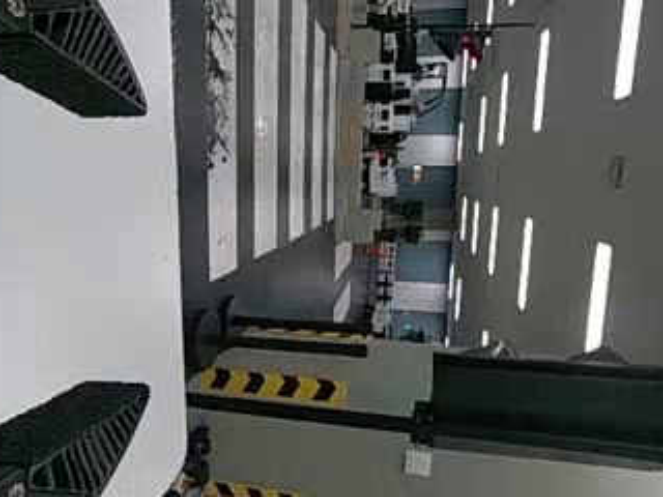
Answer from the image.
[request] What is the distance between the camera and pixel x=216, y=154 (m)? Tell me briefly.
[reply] From where the picture was taken, pixel x=216, y=154 is about 2.463 m away.
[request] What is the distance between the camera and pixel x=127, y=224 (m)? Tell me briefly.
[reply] From where the picture was taken, pixel x=127, y=224 is about 0.499 m away.
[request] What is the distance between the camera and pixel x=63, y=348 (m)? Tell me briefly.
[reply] From where the picture was taken, pixel x=63, y=348 is about 0.410 m away.
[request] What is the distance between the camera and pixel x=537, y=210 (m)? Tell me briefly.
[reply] From where the picture was taken, pixel x=537, y=210 is about 5.765 m away.
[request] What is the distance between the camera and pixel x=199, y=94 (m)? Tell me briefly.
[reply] From where the picture was taken, pixel x=199, y=94 is about 2.239 m away.
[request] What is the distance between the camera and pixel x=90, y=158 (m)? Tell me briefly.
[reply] From where the picture was taken, pixel x=90, y=158 is about 0.433 m away.
